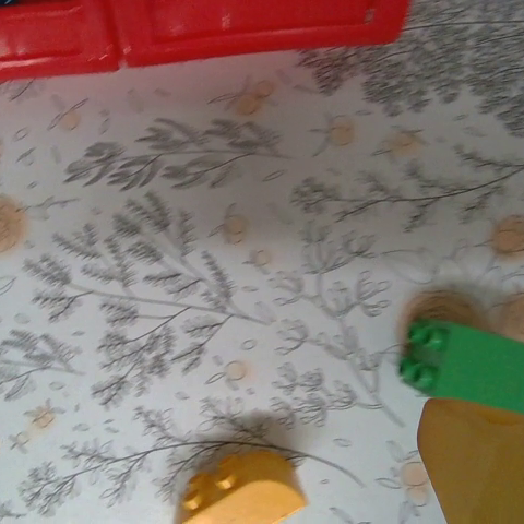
### A graduated filter darkens the photo progressively toward its top edge. Which of the green brick at (475, 368) or the orange brick at (243, 488) gets darkened more?
Options: the orange brick | the green brick
the green brick

### If the photo were rotated 90 degrees counterclockwise, would the orange brick at (243, 488) appear below or above the green brick at (475, 368)?
Options: below | above
below

### If the gripper drifted off the orange brick at (243, 488) and ended up over the green brick at (475, 368), which way did it drift, right or left?
Options: left | right
right

